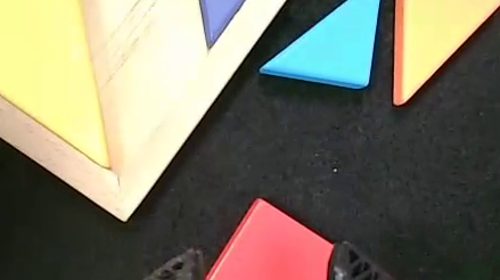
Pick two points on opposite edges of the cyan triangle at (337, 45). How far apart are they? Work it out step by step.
Physical span ~ 2.5 cm
Endpoints: (319, 22), (368, 85)
Apparent span = sqrt((368 - 319)**2 + (85 - 22)**2) = 80 px
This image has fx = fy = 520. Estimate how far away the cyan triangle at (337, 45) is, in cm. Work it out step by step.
Depth = focal length * physical span / apparent span = 520 * 2.5 / 80 = 16.2 cm
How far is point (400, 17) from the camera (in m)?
0.165
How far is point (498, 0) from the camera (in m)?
0.165
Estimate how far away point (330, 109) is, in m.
0.169
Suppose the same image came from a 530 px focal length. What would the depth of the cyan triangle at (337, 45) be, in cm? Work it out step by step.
Depth = focal length * physical span / apparent span = 530 * 2.5 / 80 = 16.6 cm
